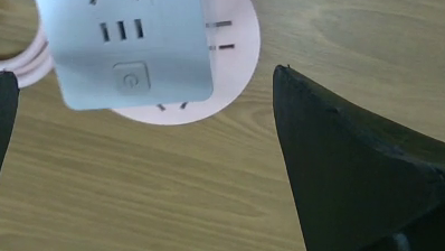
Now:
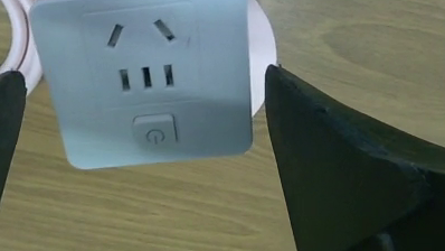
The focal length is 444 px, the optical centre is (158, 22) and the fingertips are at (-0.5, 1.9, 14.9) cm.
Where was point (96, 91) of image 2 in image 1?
[83, 42]
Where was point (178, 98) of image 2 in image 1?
[147, 48]
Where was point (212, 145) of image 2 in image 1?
[179, 91]
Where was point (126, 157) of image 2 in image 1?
[109, 99]
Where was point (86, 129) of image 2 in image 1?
[77, 74]
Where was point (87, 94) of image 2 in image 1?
[76, 44]
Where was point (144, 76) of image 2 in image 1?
[119, 29]
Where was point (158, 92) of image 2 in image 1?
[131, 43]
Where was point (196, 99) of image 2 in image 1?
[162, 49]
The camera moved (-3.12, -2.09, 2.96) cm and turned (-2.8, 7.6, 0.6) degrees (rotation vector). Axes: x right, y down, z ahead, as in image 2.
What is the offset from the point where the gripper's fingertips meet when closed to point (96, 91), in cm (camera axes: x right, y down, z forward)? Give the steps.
Match in image 1: (83, 42)
Lens distortion: small
Without the rotation = (83, 42) rotated by (2.8, -7.6, -0.6) degrees = (21, 22)
Parallax in x = 21 − 96 = -75 px
Pixels from centre = 21 − 158 = -137 px
Depth = (focal length × move right − pixels from centre × move ahead) ÷ parallax = (444 × (-3.12) − (-137) × 2.96) ÷ (-75) = (-1385.28 − (-405.52)) ÷ (-75) = -979.76 ÷ (-75) = 13.1 cm
Right of the camera = (x − centre x) × depth ÷ focal length = (96 − 158) × 13.1 ÷ 444 = -1.8 cm
Down from the camera = (y − centre y) × depth ÷ focal length = (91 − 22) × 13.1 ÷ 444 = 2.0 cm
From the fingertips = (right, down, depth) − fingertips = (-1.8, 2.0, 13.1) − (-0.5, 1.9, 14.9) = (-1.3, 0.1, -1.8) cm
Between the fingers? maybe
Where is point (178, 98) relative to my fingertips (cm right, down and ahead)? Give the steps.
Match in image 1: (147, 48)
Lens distortion: small
Without the rotation = (147, 48) rotated by (2.8, -7.6, -0.6) degrees = (88, 27)
Parallax in x = 88 − 178 = -90 px
Pixels from centre = 88 − 158 = -70 px
Depth = (focal length × move right − pixels from centre × move ahead) ÷ parallax = (444 × (-3.12) − (-70) × 2.96) ÷ (-90) = (-1385.28 − (-207.2)) ÷ (-90) = -1178.08 ÷ (-90) = 13.1 cm
Right of the camera = (x − centre x) × depth ÷ focal length = (178 − 158) × 13.1 ÷ 444 = 0.6 cm
Down from the camera = (y − centre y) × depth ÷ focal length = (98 − 22) × 13.1 ÷ 444 = 2.2 cm
From the fingertips = (right, down, depth) − fingertips = (0.6, 2.2, 13.1) − (-0.5, 1.9, 14.9) = (1.1, 0.3, -1.8) cm
Between the fingers? maybe
